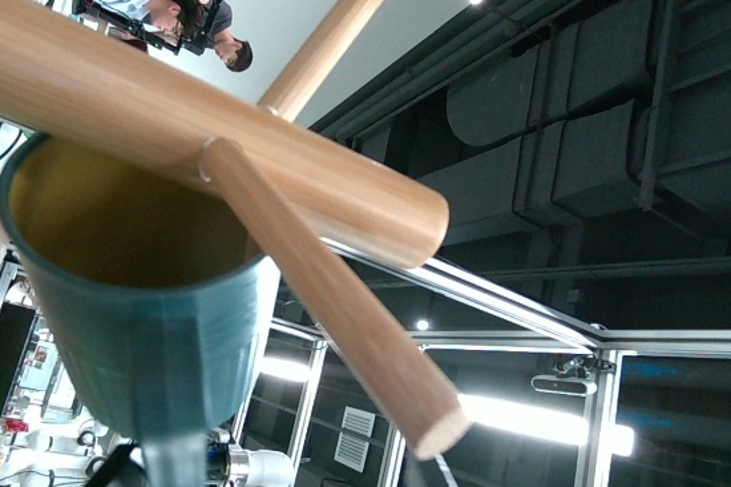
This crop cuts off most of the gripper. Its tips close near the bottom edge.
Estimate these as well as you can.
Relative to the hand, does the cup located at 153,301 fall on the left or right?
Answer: Left.
